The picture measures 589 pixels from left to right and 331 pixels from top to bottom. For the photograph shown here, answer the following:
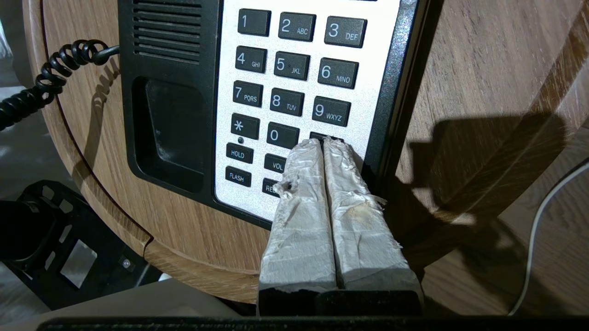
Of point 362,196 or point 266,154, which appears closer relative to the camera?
point 362,196

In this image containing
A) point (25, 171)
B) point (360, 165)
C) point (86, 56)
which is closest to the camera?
point (360, 165)

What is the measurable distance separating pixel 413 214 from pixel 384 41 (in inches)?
3.47

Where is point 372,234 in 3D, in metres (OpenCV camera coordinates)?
(0.021, 0.019, 0.081)

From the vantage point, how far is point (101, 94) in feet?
0.77

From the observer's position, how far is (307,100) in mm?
125

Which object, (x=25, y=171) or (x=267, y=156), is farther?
(x=25, y=171)

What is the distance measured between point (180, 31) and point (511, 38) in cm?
15.1

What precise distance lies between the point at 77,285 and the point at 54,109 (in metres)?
0.32

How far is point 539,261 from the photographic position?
62.2 cm

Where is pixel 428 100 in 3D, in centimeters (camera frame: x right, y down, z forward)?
(6.4, -3.2, 14.3)

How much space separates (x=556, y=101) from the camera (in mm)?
119

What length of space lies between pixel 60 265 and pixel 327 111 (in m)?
0.54

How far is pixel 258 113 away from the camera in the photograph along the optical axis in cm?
13.7

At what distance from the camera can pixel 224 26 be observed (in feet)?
0.43

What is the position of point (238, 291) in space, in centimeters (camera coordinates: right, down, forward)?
(-3.9, 8.4, 19.7)

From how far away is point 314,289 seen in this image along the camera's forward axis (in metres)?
0.07

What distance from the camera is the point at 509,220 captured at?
2.077ft

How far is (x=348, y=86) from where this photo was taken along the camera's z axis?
0.12 m

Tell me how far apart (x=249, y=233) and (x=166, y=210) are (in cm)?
7.3

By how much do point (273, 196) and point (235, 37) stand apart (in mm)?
76

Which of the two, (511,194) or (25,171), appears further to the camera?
(25,171)

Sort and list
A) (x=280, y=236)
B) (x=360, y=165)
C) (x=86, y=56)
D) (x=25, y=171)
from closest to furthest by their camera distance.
(x=280, y=236)
(x=360, y=165)
(x=86, y=56)
(x=25, y=171)
